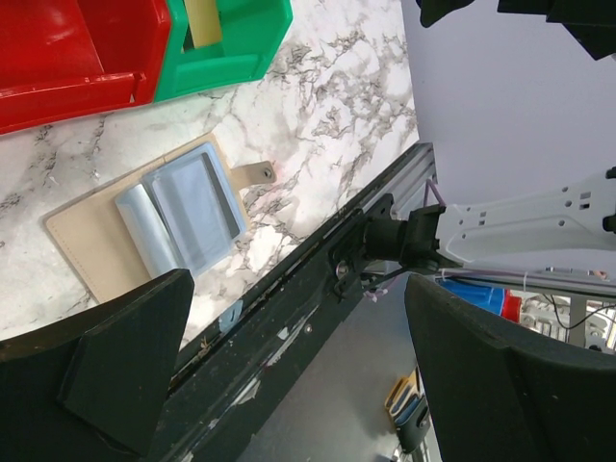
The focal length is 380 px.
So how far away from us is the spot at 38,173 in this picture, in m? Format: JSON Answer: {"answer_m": 0.242}
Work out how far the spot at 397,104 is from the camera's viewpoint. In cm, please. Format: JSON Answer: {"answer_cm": 65.9}
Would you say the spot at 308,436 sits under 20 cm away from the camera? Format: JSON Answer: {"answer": false}
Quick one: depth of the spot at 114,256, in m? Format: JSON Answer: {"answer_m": 0.283}
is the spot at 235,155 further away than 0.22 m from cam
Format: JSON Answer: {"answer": true}
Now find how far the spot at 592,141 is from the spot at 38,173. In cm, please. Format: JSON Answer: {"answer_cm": 76.0}
